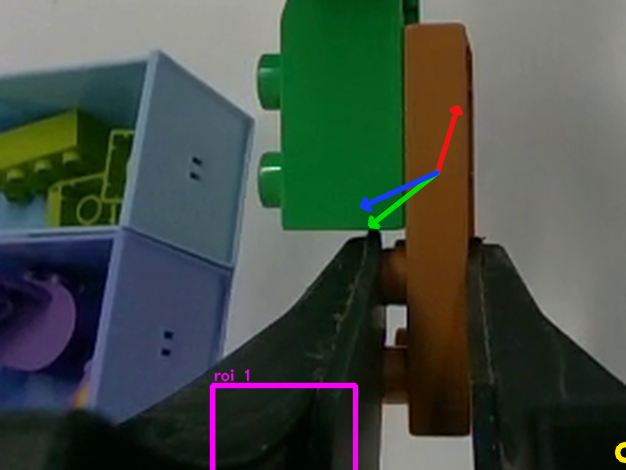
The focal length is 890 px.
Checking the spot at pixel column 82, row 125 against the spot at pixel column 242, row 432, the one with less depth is the spot at pixel column 242, row 432.
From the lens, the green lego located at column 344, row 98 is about 0.140m away.
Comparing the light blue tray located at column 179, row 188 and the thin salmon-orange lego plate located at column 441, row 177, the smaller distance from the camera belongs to the thin salmon-orange lego plate.
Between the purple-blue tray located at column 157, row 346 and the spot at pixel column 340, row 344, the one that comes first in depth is the spot at pixel column 340, row 344.
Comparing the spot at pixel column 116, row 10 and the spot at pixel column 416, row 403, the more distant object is the spot at pixel column 116, row 10.
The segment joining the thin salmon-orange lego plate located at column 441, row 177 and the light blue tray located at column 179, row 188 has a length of 0.256m.
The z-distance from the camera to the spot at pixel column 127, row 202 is 0.352m.
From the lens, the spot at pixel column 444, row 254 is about 0.134m away.
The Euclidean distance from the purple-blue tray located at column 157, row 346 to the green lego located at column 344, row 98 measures 0.247m.
